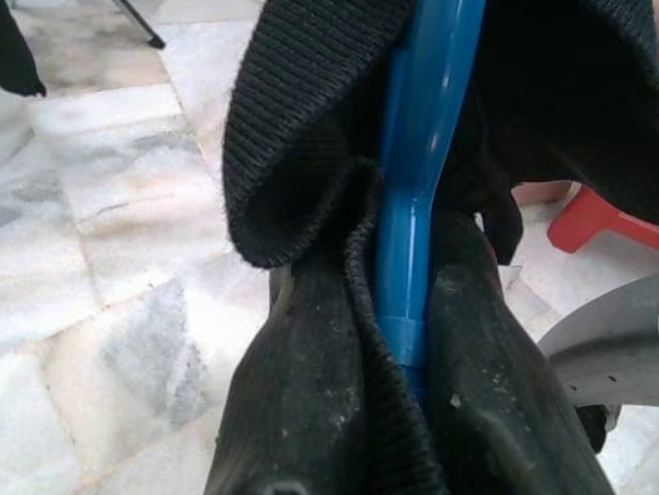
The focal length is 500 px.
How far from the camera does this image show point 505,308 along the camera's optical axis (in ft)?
0.22

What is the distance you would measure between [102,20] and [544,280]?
118.7 cm

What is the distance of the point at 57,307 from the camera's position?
2.798 feet

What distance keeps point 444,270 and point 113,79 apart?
1.23 meters

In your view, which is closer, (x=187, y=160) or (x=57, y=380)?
(x=57, y=380)

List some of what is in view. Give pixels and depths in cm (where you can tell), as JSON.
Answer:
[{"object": "black shirt", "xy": [310, 116], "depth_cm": 6.5}, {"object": "blue hanger", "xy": [426, 153]}]

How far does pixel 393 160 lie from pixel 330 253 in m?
0.02

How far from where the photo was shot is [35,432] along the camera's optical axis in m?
0.75

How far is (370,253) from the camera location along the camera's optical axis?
74 mm

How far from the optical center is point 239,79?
6.8 cm

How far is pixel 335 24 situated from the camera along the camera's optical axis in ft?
0.22

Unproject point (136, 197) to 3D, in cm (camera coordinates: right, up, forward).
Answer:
(-37.1, 9.5, 97.4)

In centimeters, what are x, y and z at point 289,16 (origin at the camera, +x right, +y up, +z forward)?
(-0.5, 3.1, 6.7)

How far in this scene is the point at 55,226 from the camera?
3.054 feet

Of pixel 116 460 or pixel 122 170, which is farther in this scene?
pixel 122 170

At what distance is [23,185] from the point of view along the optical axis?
0.97 m

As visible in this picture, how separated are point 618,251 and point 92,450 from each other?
3.204 ft

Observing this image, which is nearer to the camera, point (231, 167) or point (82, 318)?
point (231, 167)
